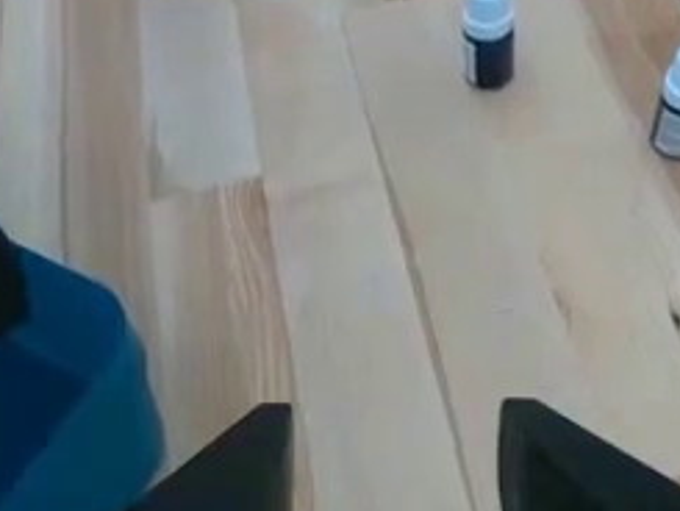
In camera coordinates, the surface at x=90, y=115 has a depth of 14.8 inches.
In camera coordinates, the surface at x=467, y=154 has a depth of 13.1 inches.
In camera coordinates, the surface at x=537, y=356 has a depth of 11.1 inches.
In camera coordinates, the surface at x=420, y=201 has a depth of 12.7 inches.
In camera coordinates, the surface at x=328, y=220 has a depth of 12.8 inches.
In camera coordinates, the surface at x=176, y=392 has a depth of 11.5 inches.
